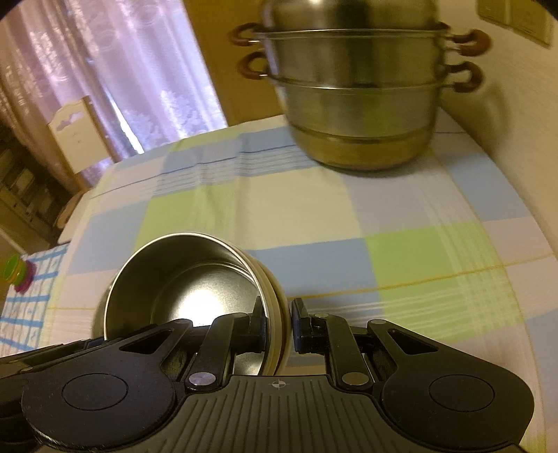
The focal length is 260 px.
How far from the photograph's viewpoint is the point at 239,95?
19.95 inches

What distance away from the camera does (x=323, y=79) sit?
270 millimetres

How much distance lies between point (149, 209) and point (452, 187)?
51.9 centimetres

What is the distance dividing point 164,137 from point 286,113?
141.3 centimetres

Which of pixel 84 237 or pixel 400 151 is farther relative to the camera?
pixel 84 237

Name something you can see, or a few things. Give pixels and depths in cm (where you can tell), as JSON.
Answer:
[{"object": "tall steel steamer pot", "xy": [359, 97], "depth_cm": 27.0}, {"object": "blue checked cloth", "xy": [31, 296]}]

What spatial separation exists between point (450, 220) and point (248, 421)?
356mm

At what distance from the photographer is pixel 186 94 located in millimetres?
1266

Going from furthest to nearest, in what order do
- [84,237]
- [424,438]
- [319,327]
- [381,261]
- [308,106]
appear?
[84,237], [308,106], [381,261], [319,327], [424,438]

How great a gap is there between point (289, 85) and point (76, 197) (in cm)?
212.9

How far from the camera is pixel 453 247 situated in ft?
0.900

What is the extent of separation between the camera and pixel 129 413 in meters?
0.040

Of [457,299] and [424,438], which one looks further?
[457,299]

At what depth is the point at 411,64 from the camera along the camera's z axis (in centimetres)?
22.4

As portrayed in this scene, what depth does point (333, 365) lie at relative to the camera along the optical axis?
0.211ft

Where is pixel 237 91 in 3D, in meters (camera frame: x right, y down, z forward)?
(-0.085, -0.325, 0.497)

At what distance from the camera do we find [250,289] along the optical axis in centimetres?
16.4

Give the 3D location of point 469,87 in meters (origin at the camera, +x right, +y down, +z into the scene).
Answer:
(0.261, -0.208, 0.233)
